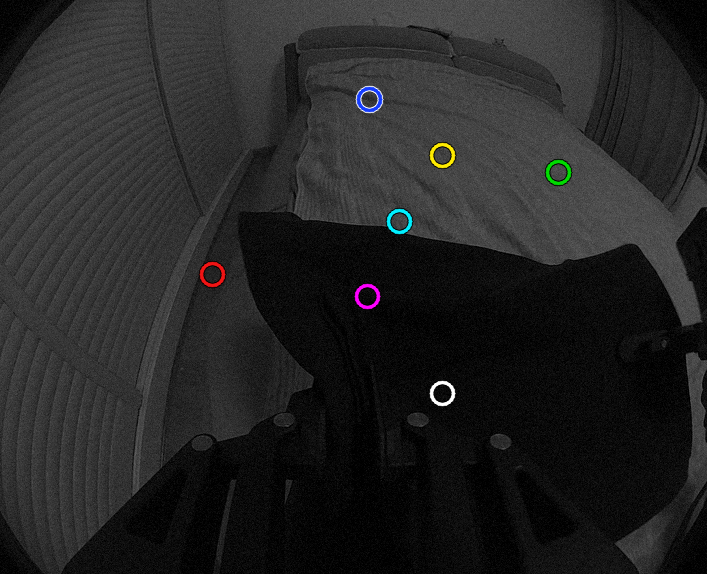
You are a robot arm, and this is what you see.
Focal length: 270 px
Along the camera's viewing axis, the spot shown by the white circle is 14 centimetres out.
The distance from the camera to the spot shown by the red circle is 111 centimetres.
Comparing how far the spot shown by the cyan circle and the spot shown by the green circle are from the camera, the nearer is the spot shown by the cyan circle.
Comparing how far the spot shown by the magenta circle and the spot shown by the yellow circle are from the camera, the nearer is the spot shown by the magenta circle.
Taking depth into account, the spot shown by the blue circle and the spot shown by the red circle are 97 centimetres apart.
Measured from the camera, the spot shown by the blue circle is 75 centimetres away.
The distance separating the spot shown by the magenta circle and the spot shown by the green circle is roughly 60 centimetres.
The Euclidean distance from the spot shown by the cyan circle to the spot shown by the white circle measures 20 centimetres.
